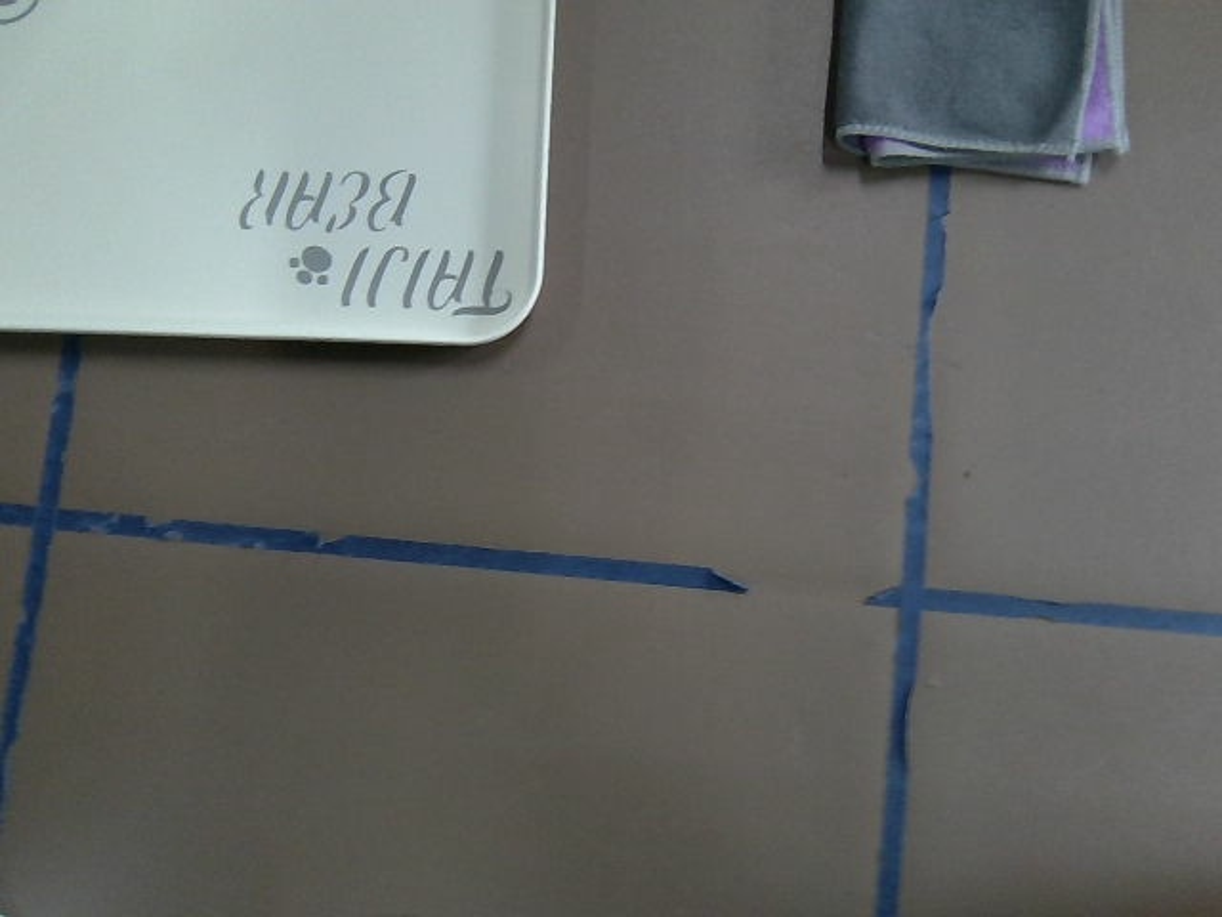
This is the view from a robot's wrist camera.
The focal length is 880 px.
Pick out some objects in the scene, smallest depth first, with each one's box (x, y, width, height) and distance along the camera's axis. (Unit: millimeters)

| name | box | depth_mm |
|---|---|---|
| blue tape strip | [867, 588, 355, 50] | 395 |
| blue tape strip | [0, 504, 747, 90] | 403 |
| blue tape strip | [876, 166, 75, 751] | 404 |
| blue tape strip | [0, 336, 82, 487] | 404 |
| gray folded cloth | [834, 0, 294, 183] | 410 |
| white plastic tray | [0, 0, 556, 344] | 422 |

